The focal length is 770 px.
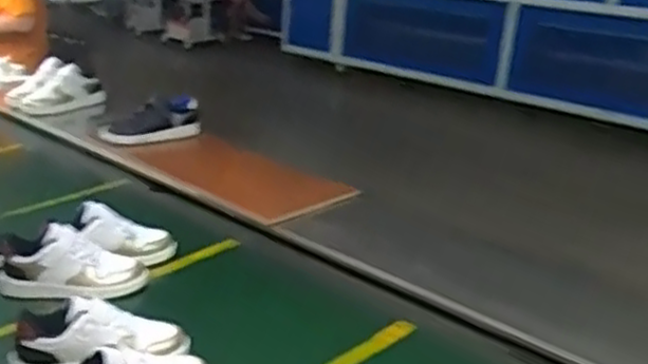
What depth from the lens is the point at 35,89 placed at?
6.014 feet

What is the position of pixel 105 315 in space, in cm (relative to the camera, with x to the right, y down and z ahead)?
(-26.0, 16.0, 88.2)

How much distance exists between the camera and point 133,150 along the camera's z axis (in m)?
1.56

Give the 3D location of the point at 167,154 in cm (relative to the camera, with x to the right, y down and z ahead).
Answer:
(-32.2, -5.7, 154.8)

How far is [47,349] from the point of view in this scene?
2.759 feet

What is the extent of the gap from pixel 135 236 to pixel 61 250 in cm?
13.1

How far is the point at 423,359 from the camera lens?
0.97m

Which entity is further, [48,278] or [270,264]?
[270,264]

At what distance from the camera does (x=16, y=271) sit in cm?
105.3

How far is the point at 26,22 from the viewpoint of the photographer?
8.810ft

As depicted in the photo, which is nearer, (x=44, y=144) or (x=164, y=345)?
(x=164, y=345)

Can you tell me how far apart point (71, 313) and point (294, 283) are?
0.48 meters

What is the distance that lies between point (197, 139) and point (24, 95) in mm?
529

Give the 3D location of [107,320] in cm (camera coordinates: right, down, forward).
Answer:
(-25.8, 16.5, 88.3)

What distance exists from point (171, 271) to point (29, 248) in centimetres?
21.9

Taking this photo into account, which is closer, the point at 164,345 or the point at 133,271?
the point at 164,345

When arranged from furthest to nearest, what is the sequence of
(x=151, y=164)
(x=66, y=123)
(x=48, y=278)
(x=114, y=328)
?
(x=66, y=123) → (x=151, y=164) → (x=48, y=278) → (x=114, y=328)

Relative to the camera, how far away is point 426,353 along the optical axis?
98.6cm

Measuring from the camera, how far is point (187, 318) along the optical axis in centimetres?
114.5

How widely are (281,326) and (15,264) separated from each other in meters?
0.44

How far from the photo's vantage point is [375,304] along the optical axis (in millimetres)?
1309

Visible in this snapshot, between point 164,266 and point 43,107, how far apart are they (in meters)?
0.90

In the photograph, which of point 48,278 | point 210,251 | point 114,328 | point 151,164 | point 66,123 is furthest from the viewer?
point 66,123
